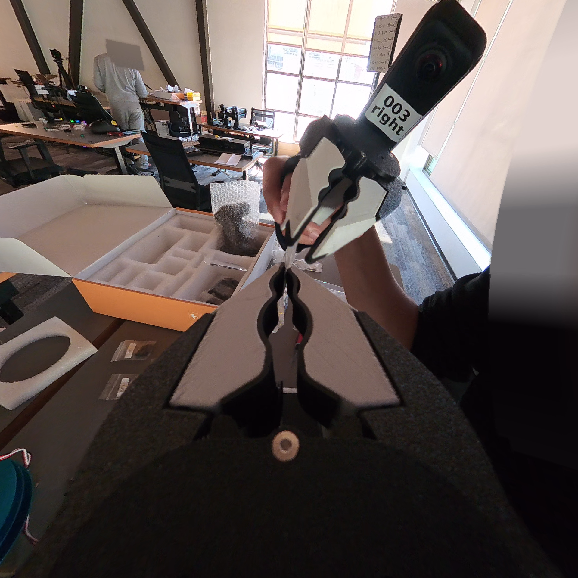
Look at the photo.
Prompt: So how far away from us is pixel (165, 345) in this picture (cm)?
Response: I'd say 43.9 cm.

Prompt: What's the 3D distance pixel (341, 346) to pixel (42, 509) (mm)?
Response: About 413 mm.

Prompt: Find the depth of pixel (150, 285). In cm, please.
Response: 46.8 cm from the camera.

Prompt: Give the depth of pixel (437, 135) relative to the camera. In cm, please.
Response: 400.2 cm or so.

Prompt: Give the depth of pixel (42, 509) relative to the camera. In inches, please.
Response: 10.6 in, roughly.

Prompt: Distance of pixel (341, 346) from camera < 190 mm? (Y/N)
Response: Y

